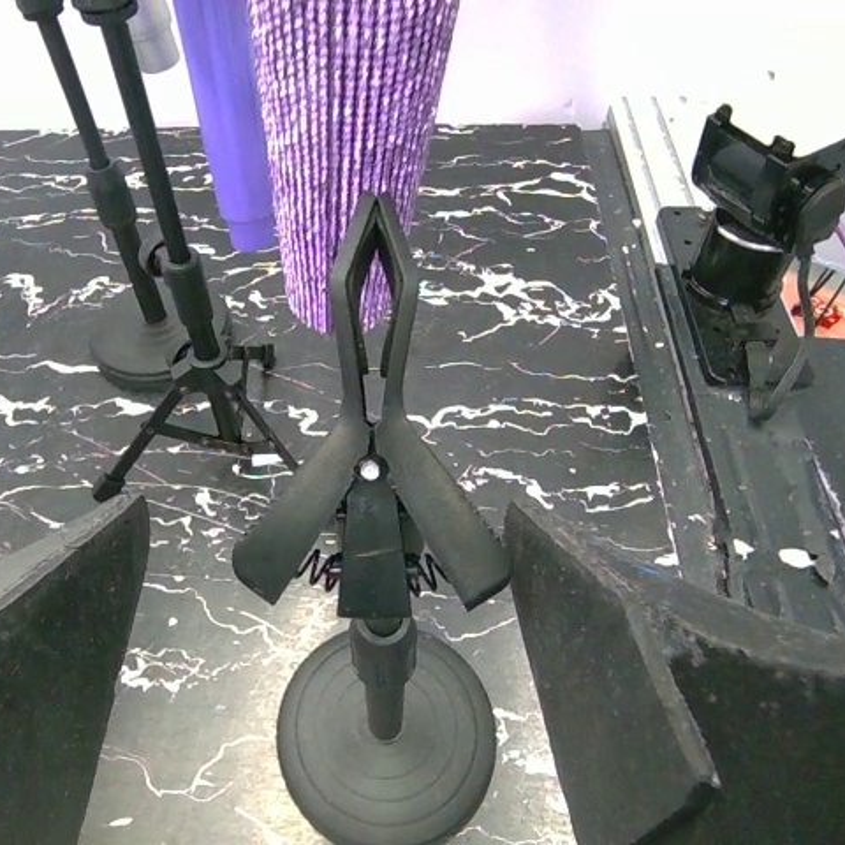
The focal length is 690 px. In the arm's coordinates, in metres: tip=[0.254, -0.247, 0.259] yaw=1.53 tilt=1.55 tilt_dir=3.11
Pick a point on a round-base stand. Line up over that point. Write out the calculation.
Round-base stand: pixel (414, 787)
Spot straight below the gripper: (325, 512)
Error right in the picture ≈ 0.025 m
Error up in the picture ≈ -0.006 m
Picture right, in the arm's axes = (cos(yaw), sin(yaw)) = (cos(1.53), sin(1.53)) = (0.041, 0.999)
Picture up, in the arm's axes = (-sin(yaw), cos(yaw)) = (-0.999, 0.041)
Move = error right · picture right + error up · picture up = 0.025 · (0.041, 0.999) + (-0.006) · (-0.999, 0.041) = (0.007, 0.025) m
Goal = tip + move = (0.254, -0.247) + (0.007, 0.025) = (0.261, -0.222) m
Distance to move = √(0.007² + 0.025²) = 0.026 m
Lined up to begin with (within 0.02 m)? 0.026 ≥ 0.02, so no
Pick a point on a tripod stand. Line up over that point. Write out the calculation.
Tripod stand: pixel (208, 365)
Spot straight below the gripper: (325, 512)
Error right in the picture ≈ -0.078 m
Error up in the picture ≈ 0.185 m
Picture right, in the arm's axes = (cos(yaw), sin(yaw)) = (cos(1.53), sin(1.53)) = (0.041, 0.999)
Picture up, in the arm's axes = (-sin(yaw), cos(yaw)) = (-0.999, 0.041)
Move = error right · picture right + error up · picture up = -0.078 · (0.041, 0.999) + 0.185 · (-0.999, 0.041) = (-0.188, -0.070) m
Goal = tip + move = (0.254, -0.247) + (-0.188, -0.070) = (0.066, -0.317) m
Distance to move = √((-0.188)² + (-0.070)²) = 0.201 m
Lined up to begin with (within 0.02 m)? 0.201 ≥ 0.02, so no
